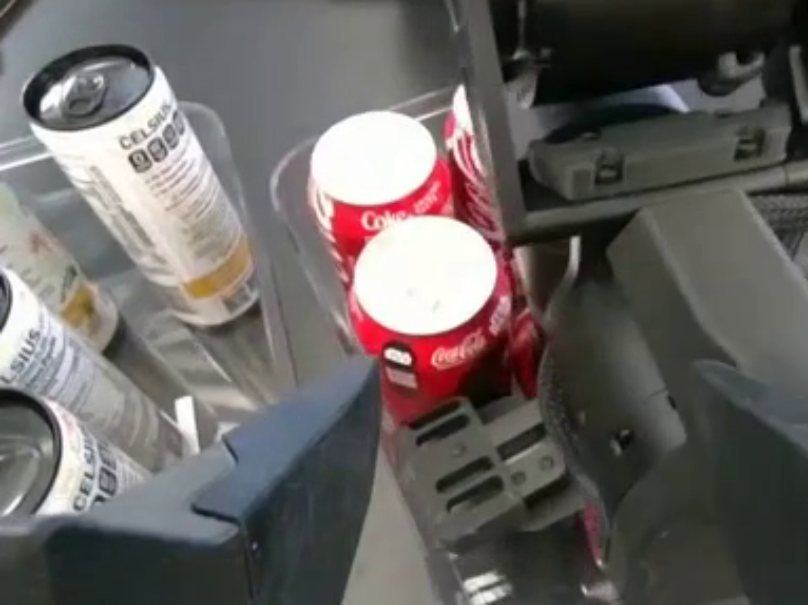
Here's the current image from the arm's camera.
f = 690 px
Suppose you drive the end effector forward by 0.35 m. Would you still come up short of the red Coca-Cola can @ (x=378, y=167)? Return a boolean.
False
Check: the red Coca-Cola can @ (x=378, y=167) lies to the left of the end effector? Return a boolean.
True
